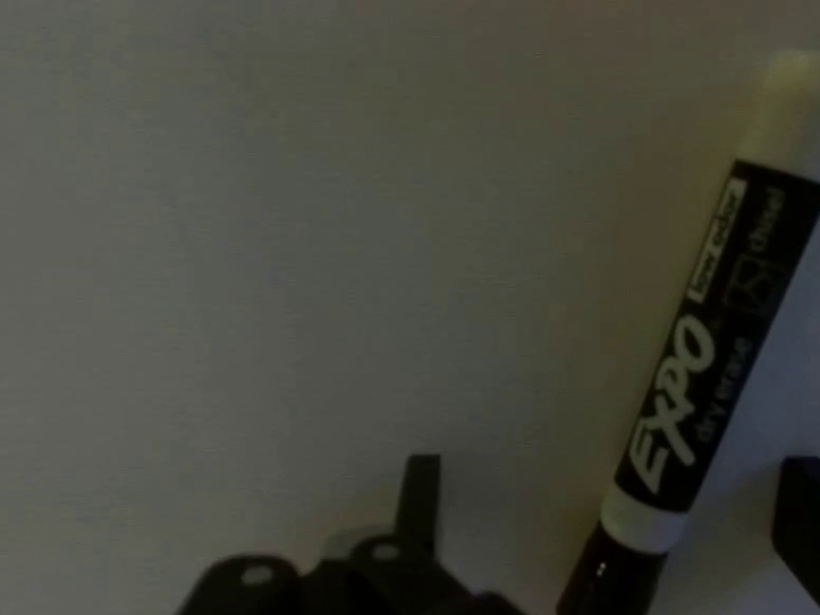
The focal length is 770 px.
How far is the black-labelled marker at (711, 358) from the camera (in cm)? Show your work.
True size ≈ 1.6 cm
Opposite edges: (665, 340), (751, 374)
Size in the image = √((751 - 665)² + (374 - 340)²) = 92 px
Distance from the camera = focal length · true size / size in the image = 770 · 1.6 / 92 = 13.4 cm
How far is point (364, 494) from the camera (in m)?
0.171
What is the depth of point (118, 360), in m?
0.164
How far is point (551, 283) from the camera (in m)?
0.153
